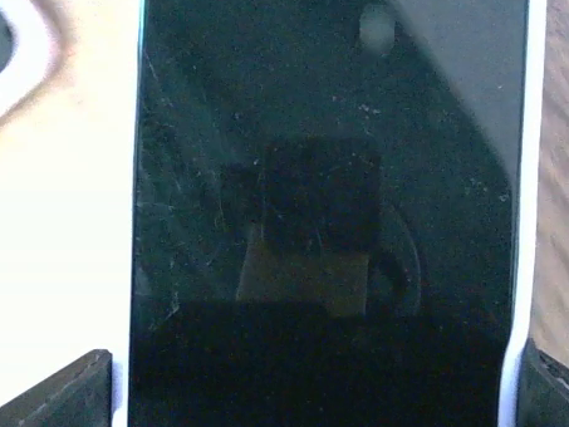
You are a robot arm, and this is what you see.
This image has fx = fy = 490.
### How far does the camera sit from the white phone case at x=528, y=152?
8.6 cm

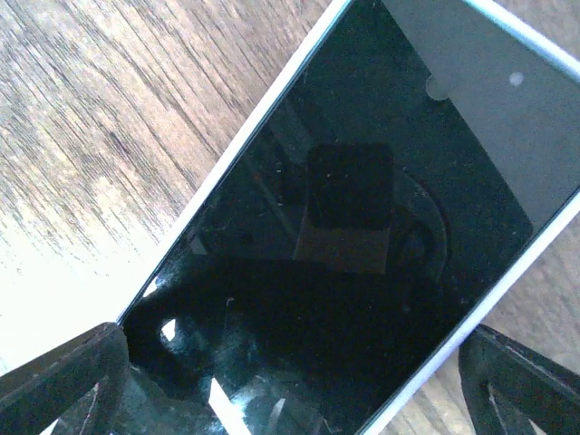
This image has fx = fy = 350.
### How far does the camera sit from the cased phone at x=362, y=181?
9.2 cm

